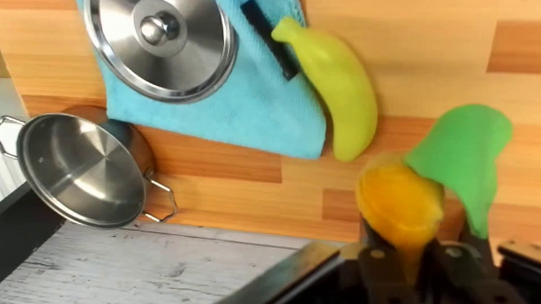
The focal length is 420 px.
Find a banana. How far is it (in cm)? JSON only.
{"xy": [347, 92], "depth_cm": 24.5}
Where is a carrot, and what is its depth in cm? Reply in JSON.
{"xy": [401, 199], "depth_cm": 13.7}
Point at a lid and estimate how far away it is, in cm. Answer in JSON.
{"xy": [154, 64], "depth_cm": 26.9}
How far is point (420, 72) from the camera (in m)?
0.253
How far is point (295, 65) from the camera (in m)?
0.249
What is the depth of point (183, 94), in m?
0.275
